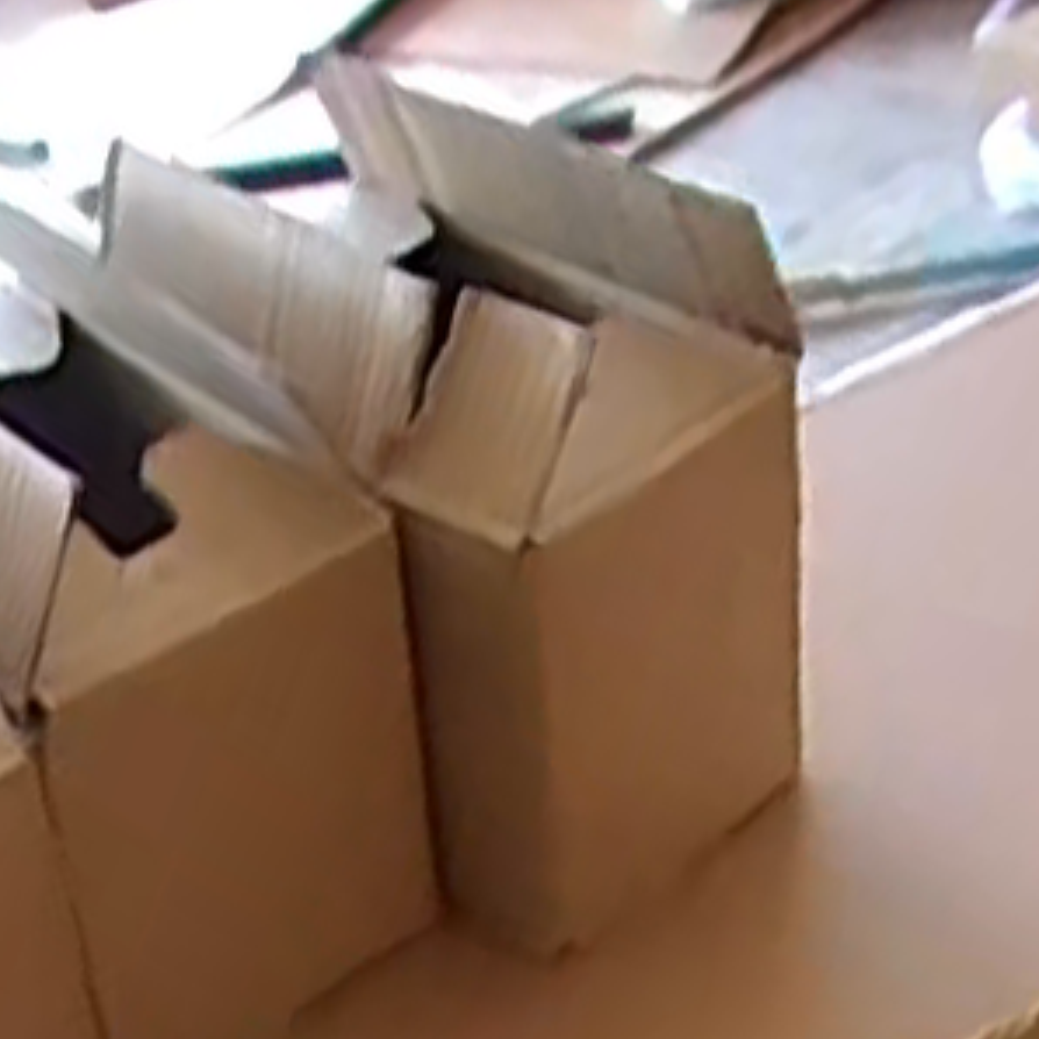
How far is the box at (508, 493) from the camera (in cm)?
81.8
